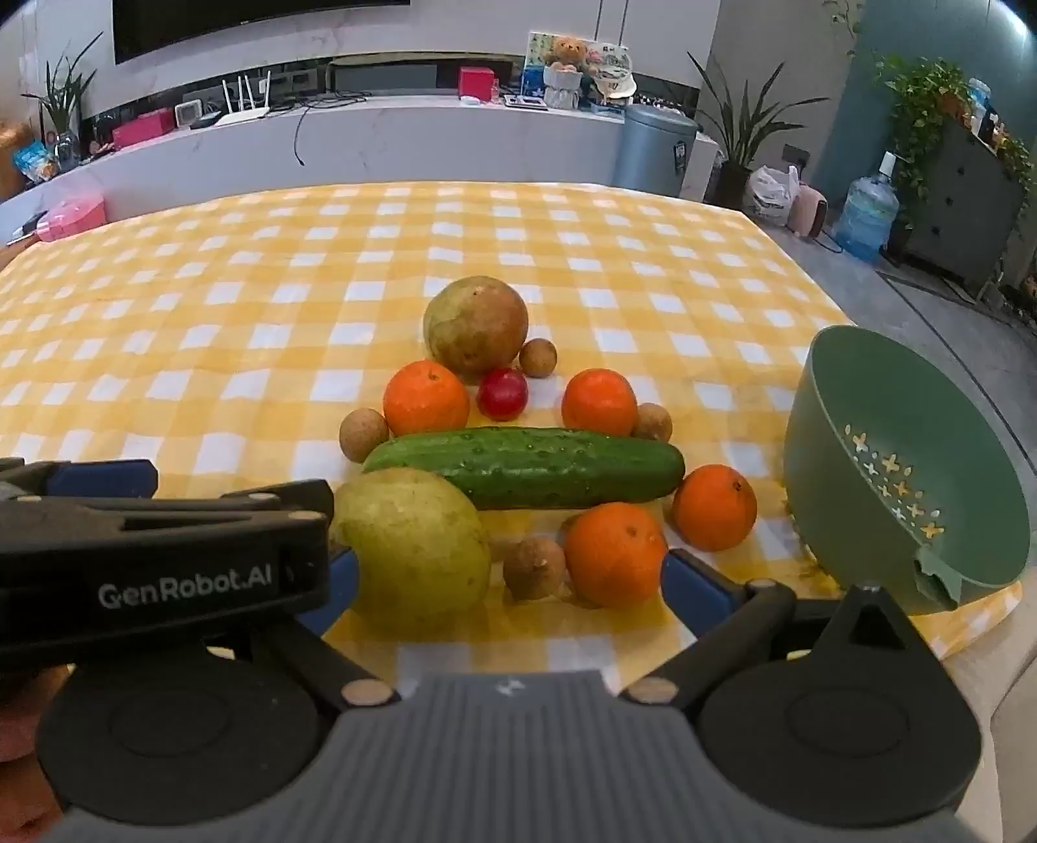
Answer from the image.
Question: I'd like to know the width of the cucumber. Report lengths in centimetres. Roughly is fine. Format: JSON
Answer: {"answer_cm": 4}

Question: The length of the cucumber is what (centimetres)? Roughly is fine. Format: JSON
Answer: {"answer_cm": 15}

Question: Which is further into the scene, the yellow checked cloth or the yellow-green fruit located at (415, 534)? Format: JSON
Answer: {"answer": "yellow checked cloth"}

